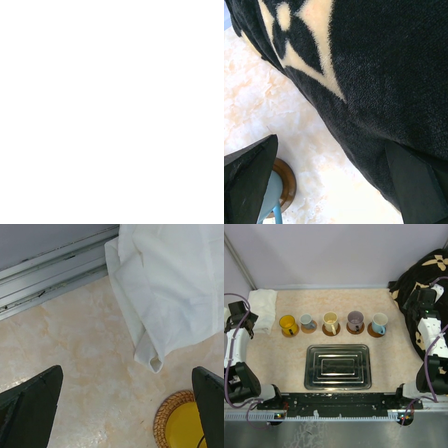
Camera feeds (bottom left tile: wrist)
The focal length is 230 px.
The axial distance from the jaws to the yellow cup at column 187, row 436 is 9 mm.
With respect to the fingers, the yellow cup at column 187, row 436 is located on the right.
